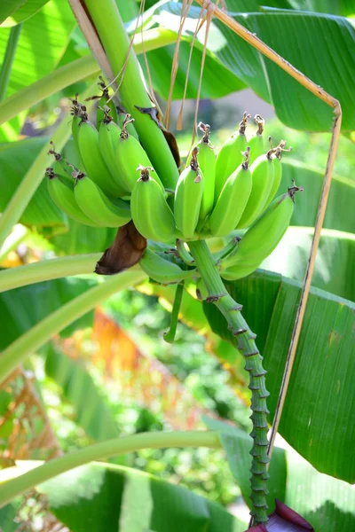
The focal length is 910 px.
The estimated depth of the banana stem with nodes located at (252, 368) from the camera is 1.2 m.
Seen from the camera, the green banana located at (207, 171) lies at a depth of 1.3 m.
The camera sees the banana bunch located at (178, 210) at a depth of 1.3 m.
From the lens, the spot at pixel (288, 44) is about 1.8 m away.
In camera coordinates, the spot at pixel (343, 332) has a depth of 1.5 m.
The spot at pixel (255, 218) has a depth from the camera of 1.4 m.
The depth of the spot at pixel (121, 97) is 1.3 m.
